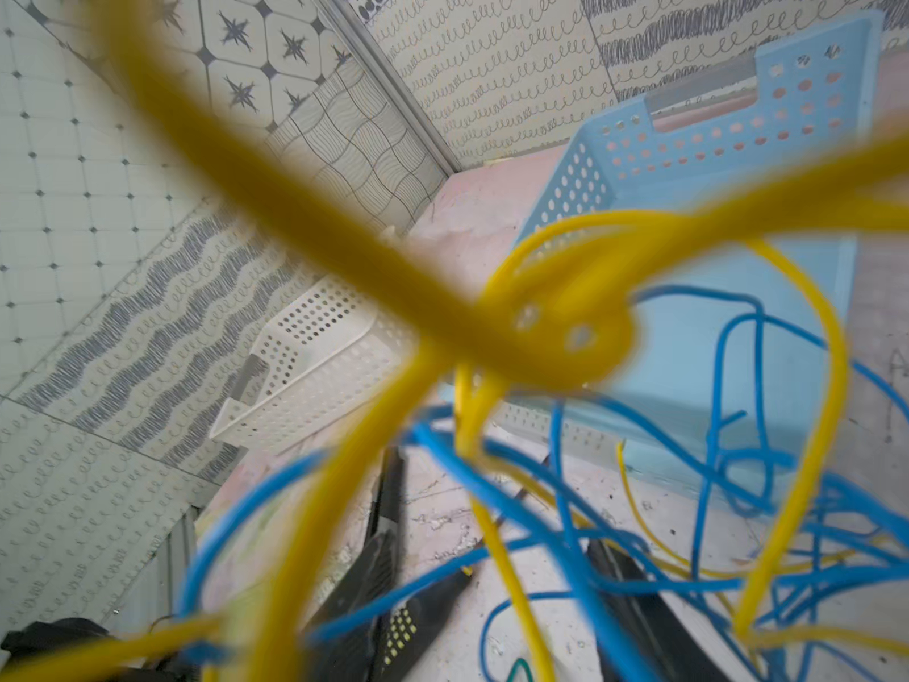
Q1. Is the target, the blue basket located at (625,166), left or right of where the fingers are?
A1. Right

Q2. How far is the blue basket from the tool's pointing line, up or down, in the wrist camera image?
A2. Up by 5.7 centimeters

Q3. Looking down the gripper's axis, how far ahead of the tips is the blue basket?
A3. Around 34.5 centimeters

